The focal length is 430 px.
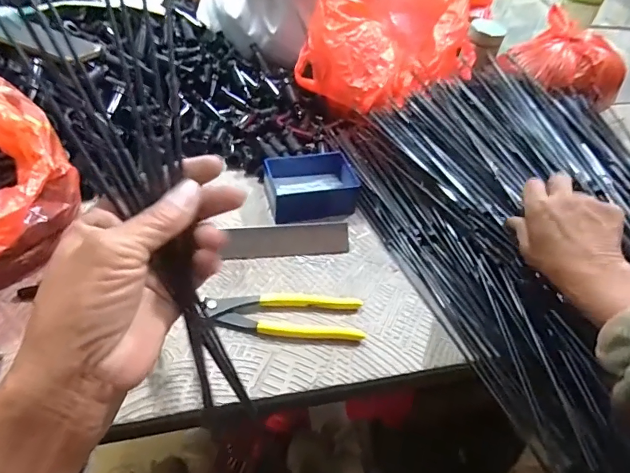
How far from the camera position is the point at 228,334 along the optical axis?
422mm

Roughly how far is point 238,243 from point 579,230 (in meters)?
0.33

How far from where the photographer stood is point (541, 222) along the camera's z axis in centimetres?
39.1

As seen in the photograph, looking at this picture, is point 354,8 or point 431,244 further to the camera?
point 354,8

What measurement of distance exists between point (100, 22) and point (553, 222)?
72.9 centimetres

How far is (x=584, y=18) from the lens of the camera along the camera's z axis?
907 mm

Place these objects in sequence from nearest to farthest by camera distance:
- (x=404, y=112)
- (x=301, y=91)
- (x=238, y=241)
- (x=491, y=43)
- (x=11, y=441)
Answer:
(x=11, y=441)
(x=238, y=241)
(x=404, y=112)
(x=301, y=91)
(x=491, y=43)

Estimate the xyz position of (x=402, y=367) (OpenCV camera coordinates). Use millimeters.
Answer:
(84, 126, 417)

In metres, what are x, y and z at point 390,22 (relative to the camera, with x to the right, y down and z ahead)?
(0.124, -0.353, 0.715)

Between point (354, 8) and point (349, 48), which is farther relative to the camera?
point (354, 8)

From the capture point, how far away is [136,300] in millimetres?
191

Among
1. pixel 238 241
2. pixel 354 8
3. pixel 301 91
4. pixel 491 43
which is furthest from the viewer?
pixel 491 43

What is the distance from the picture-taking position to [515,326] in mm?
435

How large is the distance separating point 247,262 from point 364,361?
0.17 m

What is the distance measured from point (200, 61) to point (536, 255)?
57.0 centimetres

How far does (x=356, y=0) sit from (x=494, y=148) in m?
0.32

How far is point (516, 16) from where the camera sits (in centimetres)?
127.7

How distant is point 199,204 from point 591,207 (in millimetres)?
335

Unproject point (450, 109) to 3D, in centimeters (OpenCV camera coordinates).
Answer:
(17.9, -16.7, 57.5)

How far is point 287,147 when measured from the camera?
61.0 cm

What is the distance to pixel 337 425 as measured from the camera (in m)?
1.11

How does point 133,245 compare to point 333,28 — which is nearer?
point 133,245

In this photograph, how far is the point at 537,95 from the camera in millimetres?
604
